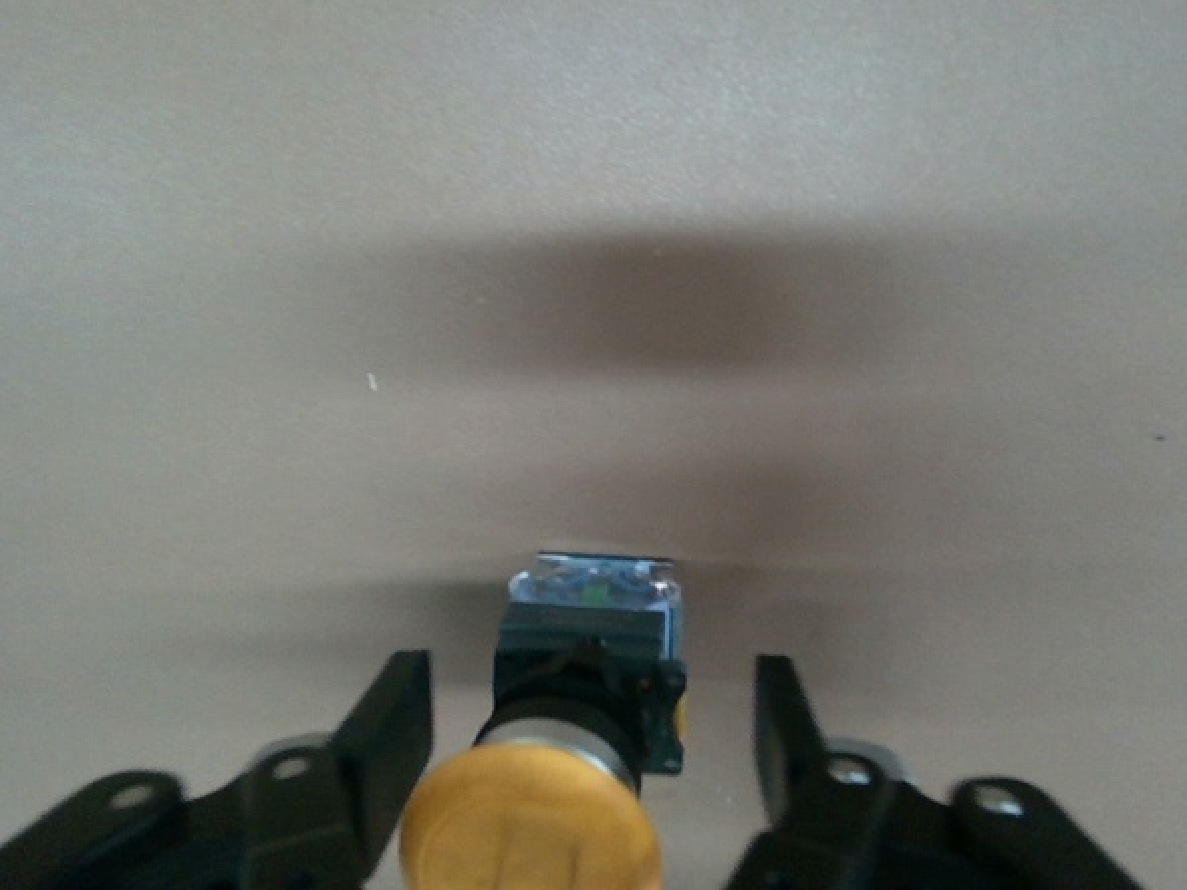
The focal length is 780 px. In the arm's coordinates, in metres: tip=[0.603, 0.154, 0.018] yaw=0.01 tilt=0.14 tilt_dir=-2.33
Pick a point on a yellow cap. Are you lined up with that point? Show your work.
Yellow cap: pixel (516, 818)
Going straight down, the gripper lands at: (612, 639)
Error right in the image ≈ -0.003 m
Error up in the image ≈ 0.017 m, ignoring height (the point only appears below the landing spot because of the viewpoint)
Image right, in the arm's axes = (cos(yaw), sin(yaw)) = (cos(0.01), sin(0.01)) = (1.000, 0.010)
Image up, in the arm's axes = (-sin(yaw), cos(yaw)) = (-0.010, 1.000)
Move = error right · image right + error up · image up = -0.003 · (1.000, 0.010) + 0.017 · (-0.010, 1.000) = (-0.003, 0.017) m
Target = tip + move = (0.603, 0.154) + (-0.003, 0.017) = (0.600, 0.171) m
Distance to move = √((-0.003)² + 0.017²) = 0.017 m
Lined up (within 0.02 m)? 0.017 < 0.02, so yes
